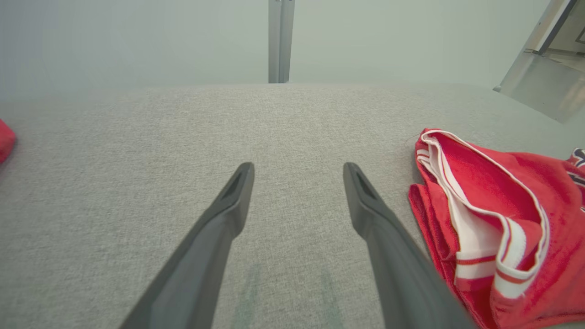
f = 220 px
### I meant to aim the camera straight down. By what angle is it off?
~46 deg

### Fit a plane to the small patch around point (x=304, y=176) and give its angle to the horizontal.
~0 deg

